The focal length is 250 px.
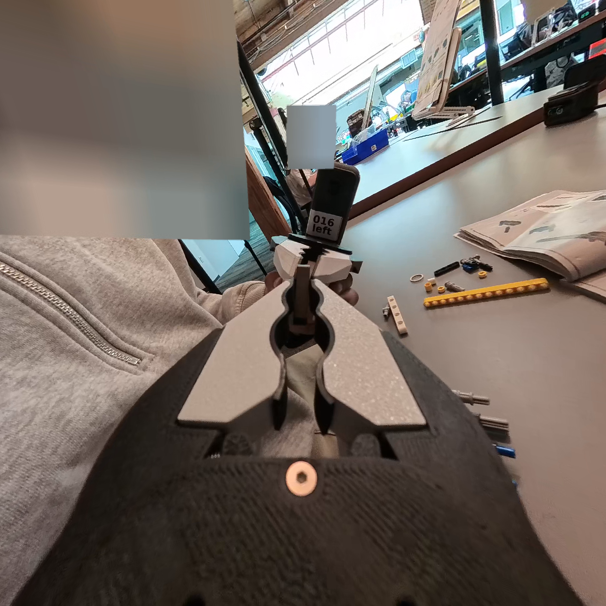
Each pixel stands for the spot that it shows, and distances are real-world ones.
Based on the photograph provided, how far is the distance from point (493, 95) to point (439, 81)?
54.1 cm

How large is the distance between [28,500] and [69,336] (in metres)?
0.09

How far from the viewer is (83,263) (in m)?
0.20

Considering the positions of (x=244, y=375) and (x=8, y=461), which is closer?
(x=244, y=375)

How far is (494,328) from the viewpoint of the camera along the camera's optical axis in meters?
0.22

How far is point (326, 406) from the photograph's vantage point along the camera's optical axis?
72 millimetres

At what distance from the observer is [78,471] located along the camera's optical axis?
0.13m

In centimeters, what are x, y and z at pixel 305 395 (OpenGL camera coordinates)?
(0.3, -11.2, -30.6)

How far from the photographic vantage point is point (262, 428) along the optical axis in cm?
7.1

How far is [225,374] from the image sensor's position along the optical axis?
3.00 inches

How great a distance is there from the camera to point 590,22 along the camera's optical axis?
1.50 m

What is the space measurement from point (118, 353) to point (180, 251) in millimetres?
181

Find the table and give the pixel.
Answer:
[491, 393]

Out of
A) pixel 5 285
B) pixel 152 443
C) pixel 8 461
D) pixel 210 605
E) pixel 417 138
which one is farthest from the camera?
pixel 417 138

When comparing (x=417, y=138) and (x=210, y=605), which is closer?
(x=210, y=605)

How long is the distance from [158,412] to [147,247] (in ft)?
0.83

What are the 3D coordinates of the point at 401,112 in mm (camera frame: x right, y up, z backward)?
(1863, 3587, -4788)

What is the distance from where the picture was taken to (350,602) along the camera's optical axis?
0.04 meters
